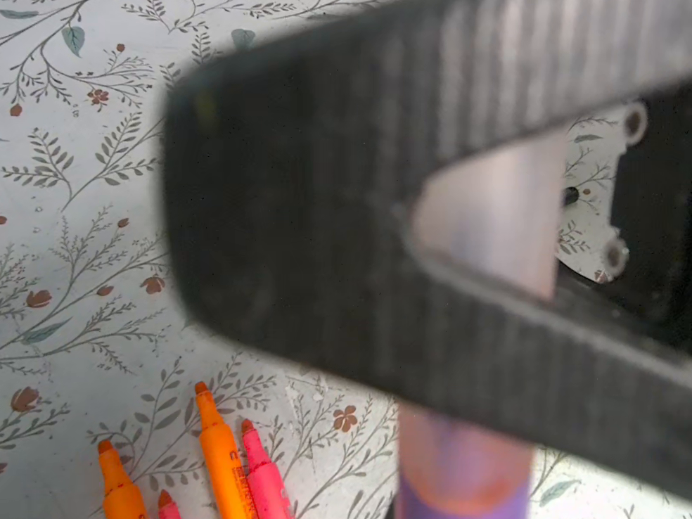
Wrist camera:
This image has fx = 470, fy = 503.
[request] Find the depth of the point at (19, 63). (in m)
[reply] 0.384 m
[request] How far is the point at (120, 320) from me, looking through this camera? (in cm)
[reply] 30.0 cm
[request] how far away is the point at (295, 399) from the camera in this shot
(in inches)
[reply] 11.2 in
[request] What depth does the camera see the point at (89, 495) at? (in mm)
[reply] 259 mm
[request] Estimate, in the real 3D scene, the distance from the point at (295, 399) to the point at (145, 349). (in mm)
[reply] 86 mm
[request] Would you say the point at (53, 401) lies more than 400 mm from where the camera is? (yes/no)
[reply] no
